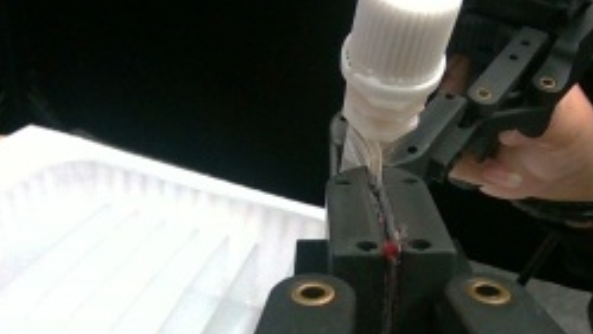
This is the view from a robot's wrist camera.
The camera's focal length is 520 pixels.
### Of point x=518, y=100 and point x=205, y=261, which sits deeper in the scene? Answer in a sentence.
As for point x=518, y=100 and point x=205, y=261, the farther away is point x=205, y=261.

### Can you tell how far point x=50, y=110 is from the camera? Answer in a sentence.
Point x=50, y=110 appears at a camera distance of 1.45 meters.

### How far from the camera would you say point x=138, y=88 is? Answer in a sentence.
The camera depth at point x=138, y=88 is 1.32 meters.

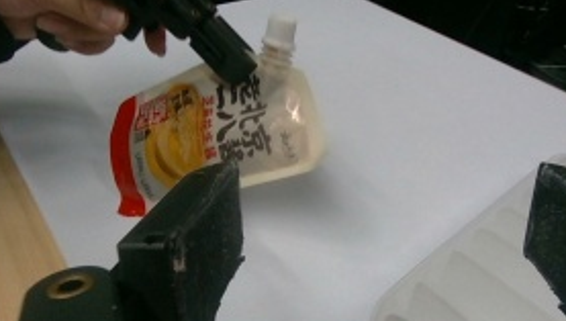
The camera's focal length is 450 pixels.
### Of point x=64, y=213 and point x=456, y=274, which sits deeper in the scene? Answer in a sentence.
As for point x=64, y=213 and point x=456, y=274, the farther away is point x=64, y=213.

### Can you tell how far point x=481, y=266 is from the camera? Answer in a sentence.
Point x=481, y=266 appears at a camera distance of 0.21 meters.

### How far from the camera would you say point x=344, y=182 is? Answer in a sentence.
The camera depth at point x=344, y=182 is 0.35 meters.

